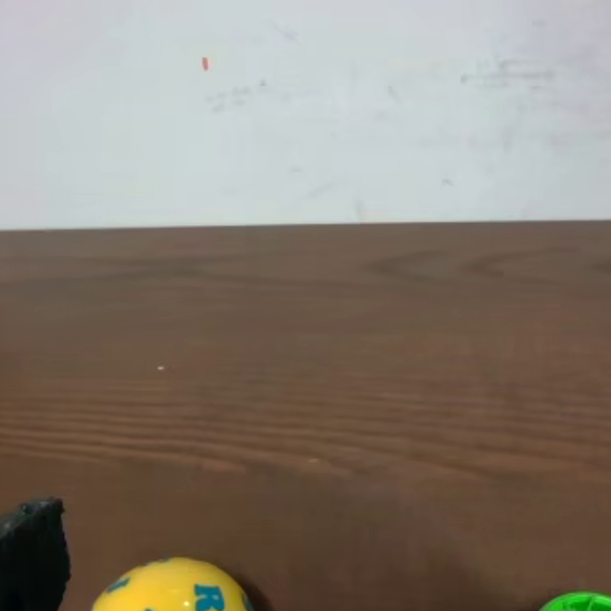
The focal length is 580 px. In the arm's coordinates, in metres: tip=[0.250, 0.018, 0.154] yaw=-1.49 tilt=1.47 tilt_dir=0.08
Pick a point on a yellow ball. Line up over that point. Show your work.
Yellow ball: at (174, 602)
Where the gripper would land: below the image
Offset right in the image ~ -0.059 m
Offset up in the image ~ 0.055 m
Image right, in the arm's axes = (cos(yaw), sin(yaw)) = (cos(-1.49), sin(-1.49)) = (0.081, -0.997)
Image up, in the arm's axes = (-sin(yaw), cos(yaw)) = (0.997, 0.081)
Move = offset right * image right + offset up * image up = -0.059 * (0.081, -0.997) + 0.055 * (0.997, 0.081) = (0.050, 0.063) m
New position = tip + move = (0.250, 0.018) + (0.050, 0.063) = (0.300, 0.081) m
Length of the move = sqrt(0.050**2 + 0.063**2) = 0.080 m
Lined up before the move (within 0.02 m)? 0.080 >= 0.02, so no
